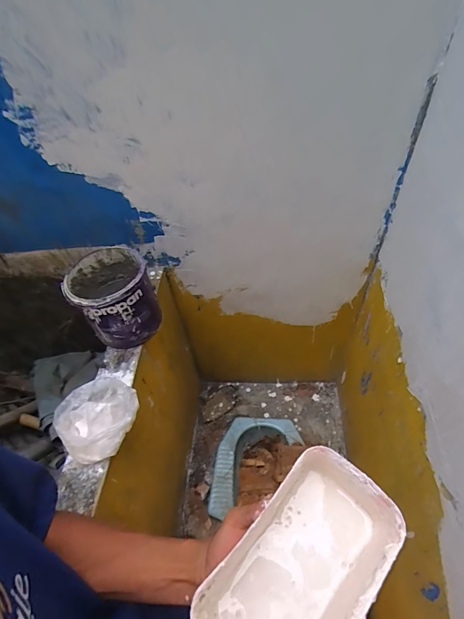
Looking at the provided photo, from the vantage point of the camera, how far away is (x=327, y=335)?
1.223 meters

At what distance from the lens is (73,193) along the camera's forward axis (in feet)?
2.771

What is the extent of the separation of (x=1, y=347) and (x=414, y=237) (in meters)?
1.639

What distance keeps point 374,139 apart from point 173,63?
1.545ft

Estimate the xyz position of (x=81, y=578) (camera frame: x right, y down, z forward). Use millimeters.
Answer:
(-153, 272, 339)

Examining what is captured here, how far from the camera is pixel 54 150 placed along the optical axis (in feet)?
2.471

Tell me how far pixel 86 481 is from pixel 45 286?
69.4 cm

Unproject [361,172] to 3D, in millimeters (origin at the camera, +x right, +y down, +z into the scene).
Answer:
(311, -330, 805)

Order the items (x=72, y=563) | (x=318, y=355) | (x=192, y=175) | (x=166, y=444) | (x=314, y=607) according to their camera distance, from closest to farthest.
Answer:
(x=314, y=607) < (x=72, y=563) < (x=192, y=175) < (x=166, y=444) < (x=318, y=355)

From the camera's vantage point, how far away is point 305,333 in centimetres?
121.7

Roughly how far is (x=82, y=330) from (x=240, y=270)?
0.648 meters

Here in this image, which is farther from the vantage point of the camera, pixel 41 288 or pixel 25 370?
pixel 25 370

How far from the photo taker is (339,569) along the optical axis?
12.84 inches

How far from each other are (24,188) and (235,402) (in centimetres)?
109.0

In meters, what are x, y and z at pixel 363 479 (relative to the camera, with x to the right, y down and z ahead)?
(0.125, 0.161, 0.319)

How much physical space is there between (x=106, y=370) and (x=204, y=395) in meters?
0.743

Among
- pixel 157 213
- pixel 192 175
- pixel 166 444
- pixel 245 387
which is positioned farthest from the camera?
pixel 245 387

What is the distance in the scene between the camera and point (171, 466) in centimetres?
100.9

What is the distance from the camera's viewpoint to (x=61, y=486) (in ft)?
2.113

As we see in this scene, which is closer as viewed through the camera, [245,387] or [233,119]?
[233,119]

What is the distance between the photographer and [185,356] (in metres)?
1.279

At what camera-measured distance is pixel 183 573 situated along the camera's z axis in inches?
13.80
